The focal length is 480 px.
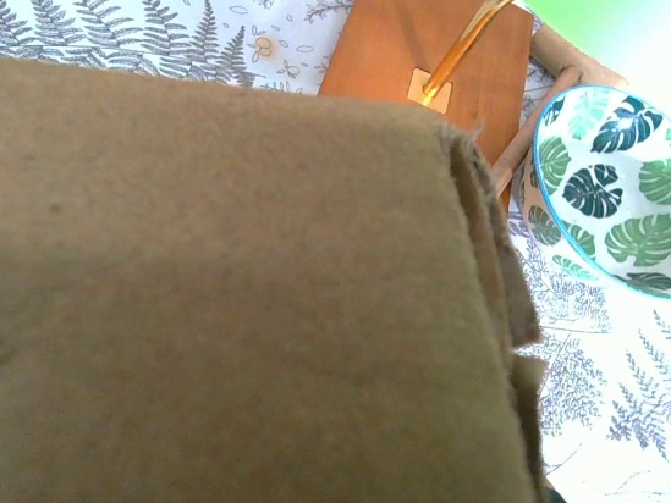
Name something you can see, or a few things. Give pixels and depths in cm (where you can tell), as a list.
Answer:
- paper box [213,322]
- bowl [627,193]: 28.8 cm

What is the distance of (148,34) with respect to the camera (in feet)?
0.847

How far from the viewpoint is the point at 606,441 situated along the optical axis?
249mm

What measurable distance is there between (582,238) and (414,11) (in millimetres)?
173

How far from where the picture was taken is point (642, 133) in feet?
0.894

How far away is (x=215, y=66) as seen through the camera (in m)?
0.263

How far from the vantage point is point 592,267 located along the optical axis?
0.706 feet

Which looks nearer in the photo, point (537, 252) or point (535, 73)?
point (537, 252)

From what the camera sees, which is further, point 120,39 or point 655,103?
point 655,103

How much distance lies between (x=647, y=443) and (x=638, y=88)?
10.16 inches

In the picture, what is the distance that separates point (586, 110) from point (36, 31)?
297 mm

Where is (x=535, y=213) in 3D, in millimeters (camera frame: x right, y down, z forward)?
(101, -19, 239)

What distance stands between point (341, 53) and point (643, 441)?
10.62 inches

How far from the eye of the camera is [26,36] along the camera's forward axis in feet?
0.781

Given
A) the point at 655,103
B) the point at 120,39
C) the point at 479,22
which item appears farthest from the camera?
the point at 655,103

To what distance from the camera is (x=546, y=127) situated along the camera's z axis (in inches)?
9.94

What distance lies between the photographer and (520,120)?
0.948 ft

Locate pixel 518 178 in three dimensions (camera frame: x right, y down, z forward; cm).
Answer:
(10.2, -4.0, 26.3)
